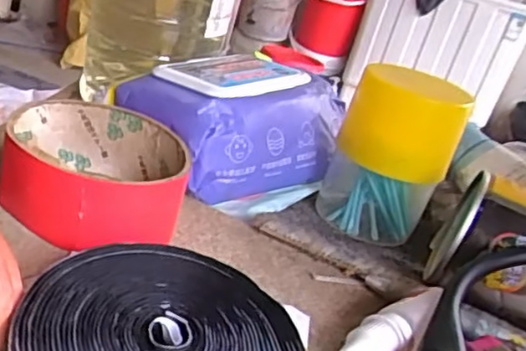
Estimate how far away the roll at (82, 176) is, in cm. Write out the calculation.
Edges: (0, 176), (188, 175)
Actual span ≈ 8.7 cm
Span in the image = √((188 - 0)² + (176 - 175)²) = 188 px
Focal length ≈ 650 px
Distance = focal length × actual span / span in the image = 650 × 8.7 / 188 = 30.1 cm
